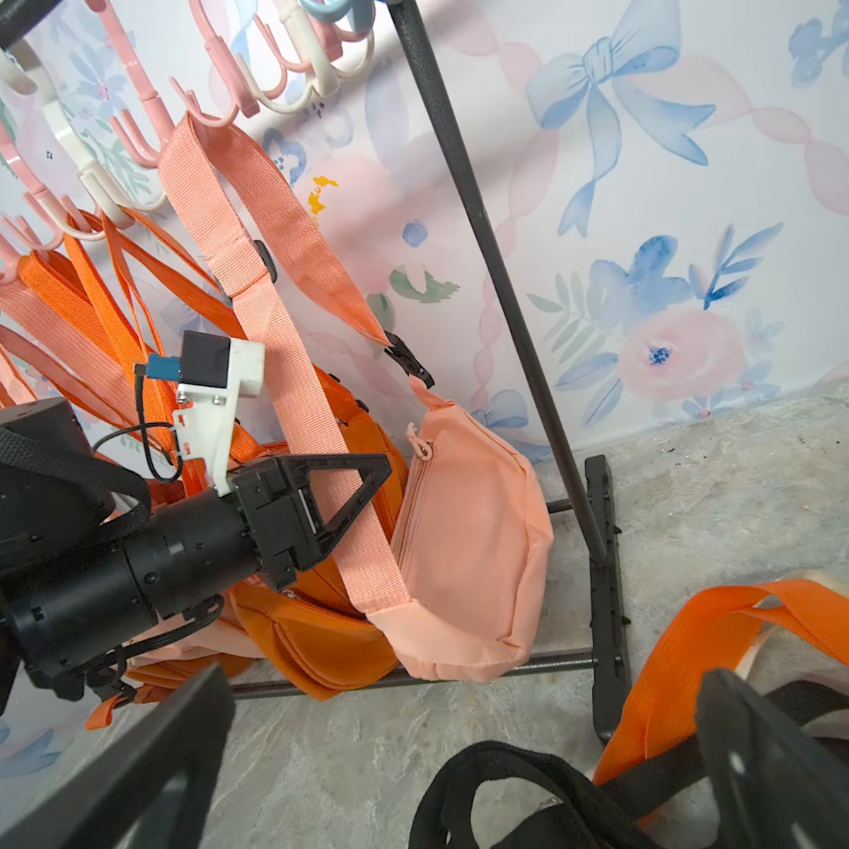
[request] Would the gripper have to move left or right to meet the pink plastic hook at x=149, y=112?
[reply] left
[request] Along the gripper's pointing direction, how far is the fingertip plane from the pink plastic hook at x=149, y=112? A rough figure will do.
[reply] 12 inches
[request] Up or down from the gripper's aim in the wrist cam: how far to the pink plastic hook at x=149, y=112? A rough figure will do.
[reply] up 5 inches
